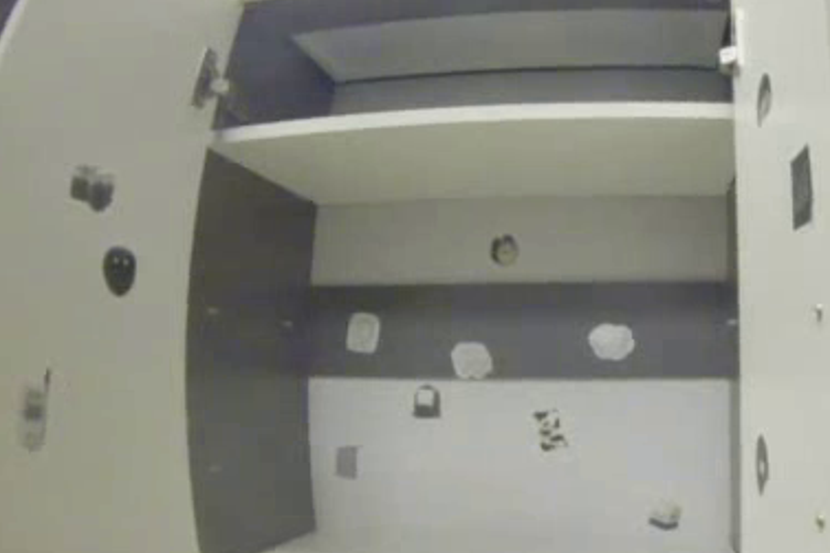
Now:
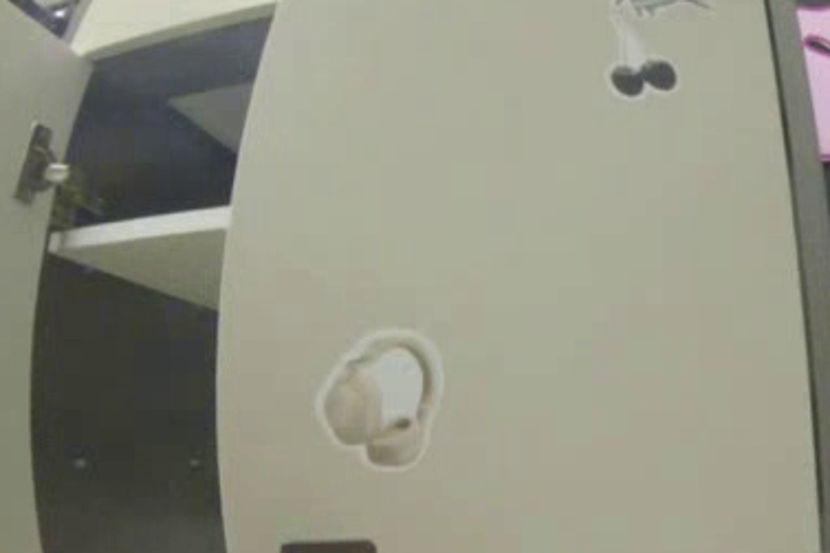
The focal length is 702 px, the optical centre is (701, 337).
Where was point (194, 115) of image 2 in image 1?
[309, 48]
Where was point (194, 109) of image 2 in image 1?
[310, 43]
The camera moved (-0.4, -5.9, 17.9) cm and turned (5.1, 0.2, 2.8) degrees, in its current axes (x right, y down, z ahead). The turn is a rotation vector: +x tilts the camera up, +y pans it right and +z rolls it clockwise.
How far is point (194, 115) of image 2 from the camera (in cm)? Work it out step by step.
Match in image 1: (309, 48)
Lens distortion: too large to triangulate
Depth by eye ≈ 46.7 cm
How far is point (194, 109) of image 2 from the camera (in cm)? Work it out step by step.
Match in image 1: (310, 43)
Lens distortion: too large to triangulate
Depth by eye ≈ 45.7 cm
